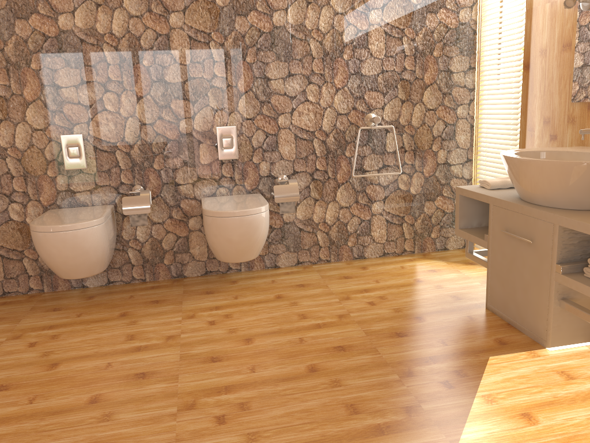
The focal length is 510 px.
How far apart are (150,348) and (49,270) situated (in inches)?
45.3

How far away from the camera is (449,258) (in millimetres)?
3402

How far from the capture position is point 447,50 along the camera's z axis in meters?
3.25

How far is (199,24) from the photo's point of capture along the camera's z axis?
2935mm

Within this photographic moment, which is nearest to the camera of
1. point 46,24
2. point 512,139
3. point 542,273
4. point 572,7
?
point 542,273

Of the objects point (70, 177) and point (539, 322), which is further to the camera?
point (70, 177)

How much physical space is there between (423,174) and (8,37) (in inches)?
101

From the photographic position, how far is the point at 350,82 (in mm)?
3172

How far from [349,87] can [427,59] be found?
540mm

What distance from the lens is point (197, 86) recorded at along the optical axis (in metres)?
3.00

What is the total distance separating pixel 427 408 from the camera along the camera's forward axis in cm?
175

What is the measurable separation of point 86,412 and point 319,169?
1965 mm

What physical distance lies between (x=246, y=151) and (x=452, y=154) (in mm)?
1371

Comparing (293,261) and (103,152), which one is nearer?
(103,152)

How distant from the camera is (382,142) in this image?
3293 mm

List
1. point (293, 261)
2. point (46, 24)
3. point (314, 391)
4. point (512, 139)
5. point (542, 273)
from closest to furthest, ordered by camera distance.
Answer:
point (314, 391) < point (542, 273) < point (46, 24) < point (512, 139) < point (293, 261)

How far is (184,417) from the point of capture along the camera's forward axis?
1.77m

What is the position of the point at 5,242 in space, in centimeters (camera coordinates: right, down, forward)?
(-169, 12, 298)

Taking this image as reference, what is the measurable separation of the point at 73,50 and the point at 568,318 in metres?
2.81

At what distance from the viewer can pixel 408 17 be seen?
3.16 meters

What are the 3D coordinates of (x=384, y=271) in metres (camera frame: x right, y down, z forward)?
(0.56, 0.31, 3.20)

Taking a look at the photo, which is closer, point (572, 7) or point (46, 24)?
point (572, 7)

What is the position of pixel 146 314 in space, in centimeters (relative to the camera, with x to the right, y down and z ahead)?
(-78, 49, 269)
